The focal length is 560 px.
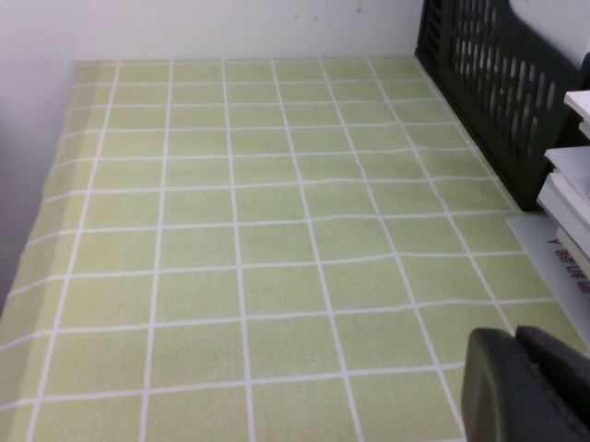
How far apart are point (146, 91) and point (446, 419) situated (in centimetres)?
37.9

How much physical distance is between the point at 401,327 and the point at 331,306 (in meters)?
0.040

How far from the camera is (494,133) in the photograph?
43.6 centimetres

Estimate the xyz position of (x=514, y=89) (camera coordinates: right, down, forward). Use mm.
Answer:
(156, -98, 404)

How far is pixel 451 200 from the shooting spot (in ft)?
1.321

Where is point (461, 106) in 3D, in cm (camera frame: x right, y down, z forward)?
(14.3, -10.5, 48.9)

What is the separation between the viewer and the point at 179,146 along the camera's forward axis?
17.26 inches

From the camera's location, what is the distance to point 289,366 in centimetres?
28.6

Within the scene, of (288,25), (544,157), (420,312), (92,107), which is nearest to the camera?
(420,312)

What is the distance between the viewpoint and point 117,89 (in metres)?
0.504

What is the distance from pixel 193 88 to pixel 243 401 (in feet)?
1.081

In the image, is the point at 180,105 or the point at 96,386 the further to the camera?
the point at 180,105

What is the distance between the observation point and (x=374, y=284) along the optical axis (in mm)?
334

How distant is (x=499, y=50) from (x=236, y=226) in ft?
0.782

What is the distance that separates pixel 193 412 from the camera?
10.40 inches

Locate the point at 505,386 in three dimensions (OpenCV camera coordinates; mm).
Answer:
(33, 25, 89)

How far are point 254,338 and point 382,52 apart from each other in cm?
39.4

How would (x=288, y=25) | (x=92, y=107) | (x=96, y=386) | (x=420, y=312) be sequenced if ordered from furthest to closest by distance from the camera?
(x=288, y=25), (x=92, y=107), (x=420, y=312), (x=96, y=386)

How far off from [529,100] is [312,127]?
16.9cm

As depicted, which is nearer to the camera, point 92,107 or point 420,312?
point 420,312

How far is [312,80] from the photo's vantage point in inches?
21.20

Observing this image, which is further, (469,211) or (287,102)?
(287,102)

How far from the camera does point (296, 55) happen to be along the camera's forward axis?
22.70 inches
